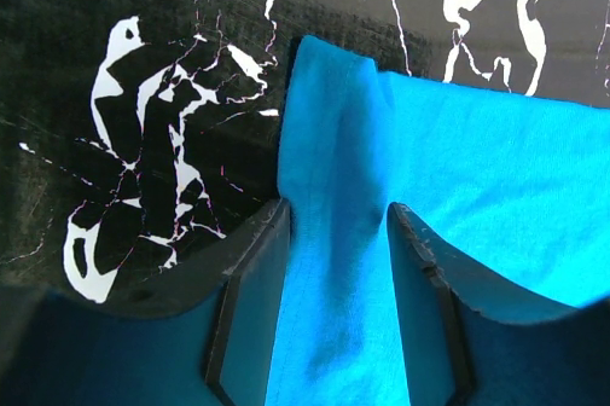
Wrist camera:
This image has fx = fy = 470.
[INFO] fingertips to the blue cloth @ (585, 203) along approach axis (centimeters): 5
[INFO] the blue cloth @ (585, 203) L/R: right
